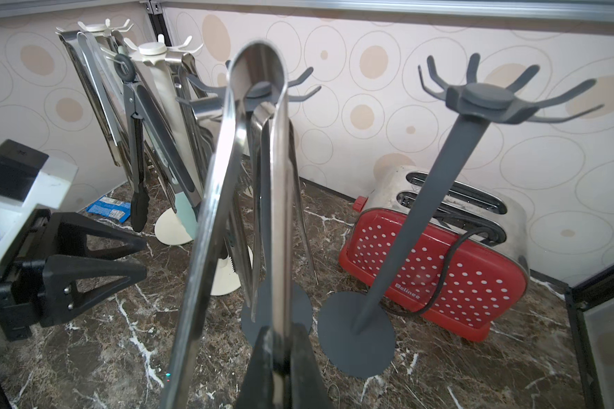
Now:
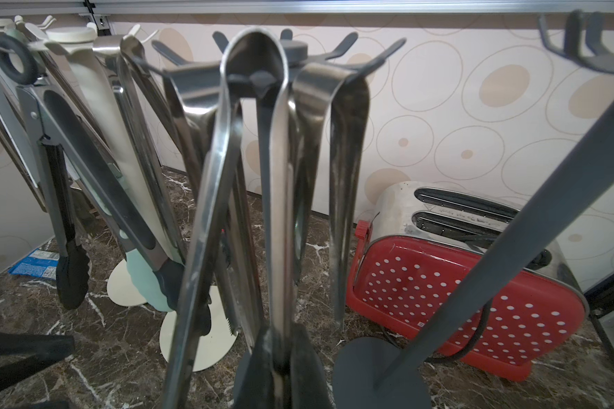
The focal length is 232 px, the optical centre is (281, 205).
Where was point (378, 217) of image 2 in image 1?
[373, 193]
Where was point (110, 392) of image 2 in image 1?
[156, 300]
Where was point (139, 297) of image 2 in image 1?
[178, 240]
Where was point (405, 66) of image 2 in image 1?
[415, 60]
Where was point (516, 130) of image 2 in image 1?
[515, 126]
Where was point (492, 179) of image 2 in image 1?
[491, 170]
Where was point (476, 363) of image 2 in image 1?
[438, 321]
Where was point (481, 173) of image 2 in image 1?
[481, 164]
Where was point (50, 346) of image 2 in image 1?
[133, 240]
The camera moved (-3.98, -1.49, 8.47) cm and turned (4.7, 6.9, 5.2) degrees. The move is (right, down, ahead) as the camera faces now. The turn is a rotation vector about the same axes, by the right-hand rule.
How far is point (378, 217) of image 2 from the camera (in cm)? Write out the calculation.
Match in image 1: (373, 193)
Lens distortion: small
Without the rotation = (373, 193) rotated by (-4.7, -6.9, -5.2) degrees = (341, 205)
Shift in x = 341 − 378 = -37 px
Pixels from centre = 341 − 281 = 60 px
Depth = (focal length × move right − pixels from centre × move ahead) / shift = (232 × (-3.98) − 60 × 8.47) / (-37) = (-923.36 − 508.2) / (-37) = -1431.56 / (-37) = 38.7 cm
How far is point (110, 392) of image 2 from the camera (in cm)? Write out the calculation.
Match in image 1: (156, 300)
Lens distortion: small, but non-square pixels can throw off triangulation
Depth ≈ 34.6 cm
